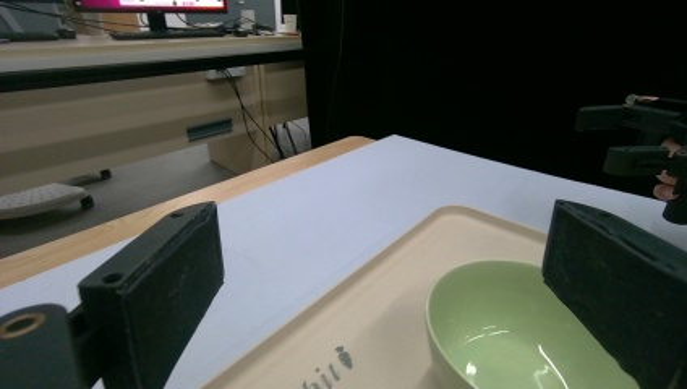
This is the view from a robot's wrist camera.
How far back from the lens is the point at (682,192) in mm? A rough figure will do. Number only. 312
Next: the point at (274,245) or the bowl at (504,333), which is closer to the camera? bowl at (504,333)
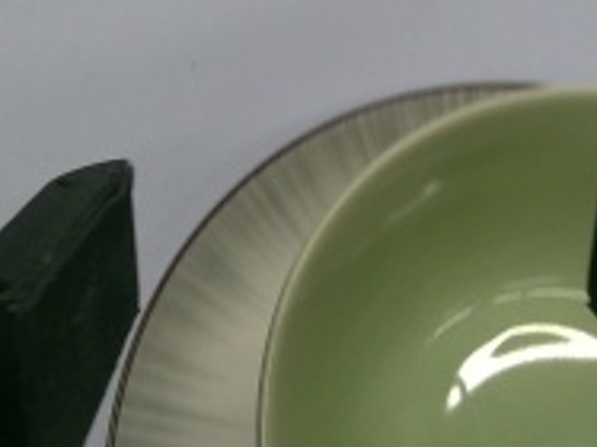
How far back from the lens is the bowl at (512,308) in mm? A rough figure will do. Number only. 180
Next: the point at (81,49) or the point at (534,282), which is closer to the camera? point at (534,282)
